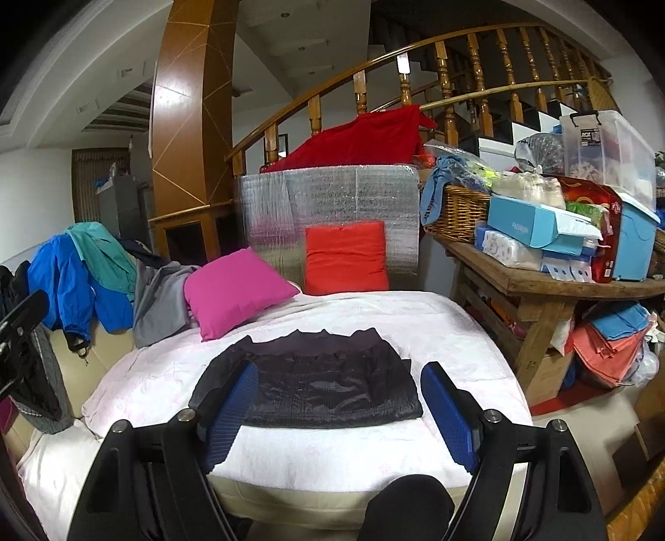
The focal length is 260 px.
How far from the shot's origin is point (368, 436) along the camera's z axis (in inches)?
17.89

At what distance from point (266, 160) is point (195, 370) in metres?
1.15

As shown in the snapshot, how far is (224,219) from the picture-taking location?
4.155 ft

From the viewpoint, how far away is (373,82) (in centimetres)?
310.6

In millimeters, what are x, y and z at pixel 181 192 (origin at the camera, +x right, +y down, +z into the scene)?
(-809, -521, 1090)

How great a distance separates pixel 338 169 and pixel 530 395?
55.47 inches

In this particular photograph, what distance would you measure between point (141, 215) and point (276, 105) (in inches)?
129.66

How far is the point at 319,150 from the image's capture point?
117.5 centimetres

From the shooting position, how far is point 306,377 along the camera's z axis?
0.53m

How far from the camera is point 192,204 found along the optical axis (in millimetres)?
1117

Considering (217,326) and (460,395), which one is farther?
(217,326)

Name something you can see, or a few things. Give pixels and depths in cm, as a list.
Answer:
- cluttered wooden table (540, 283): 52.4 cm
- white cover (437, 329): 80.6 cm

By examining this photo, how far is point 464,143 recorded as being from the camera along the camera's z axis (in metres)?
1.20

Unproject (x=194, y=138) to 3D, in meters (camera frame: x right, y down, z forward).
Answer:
(-0.716, -0.781, 0.979)

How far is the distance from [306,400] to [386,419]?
0.539 feet

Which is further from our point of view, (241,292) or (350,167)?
(350,167)

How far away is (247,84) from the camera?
2.84m

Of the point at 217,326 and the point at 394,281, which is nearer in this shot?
the point at 217,326
